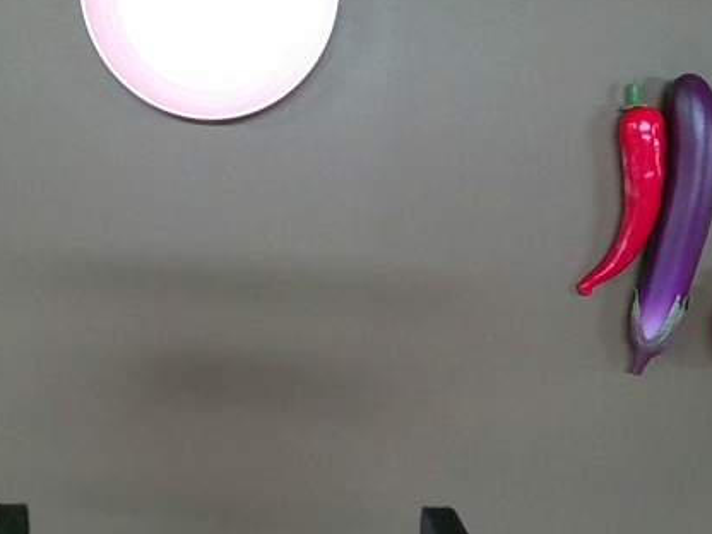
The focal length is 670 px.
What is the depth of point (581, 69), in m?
0.535
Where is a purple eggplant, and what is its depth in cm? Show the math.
Location: (695, 129)
Opposite edges: (658, 353), (702, 79)
Apparent span = √((702 − 658)² + (353 − 79)²) = 278 px
Actual span ≈ 22.3 cm
Distance = focal length × actual span ÷ apparent span = 670 × 22.3 ÷ 278 = 53.7 cm
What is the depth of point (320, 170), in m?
0.553
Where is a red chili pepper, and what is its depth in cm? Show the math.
Location: (642, 129)
Opposite edges: (610, 279), (653, 108)
Apparent span = √((653 − 610)² + (279 − 108)²) = 176 px
Actual span ≈ 14.1 cm
Distance = focal length × actual span ÷ apparent span = 670 × 14.1 ÷ 176 = 53.7 cm
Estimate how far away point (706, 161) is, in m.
0.512
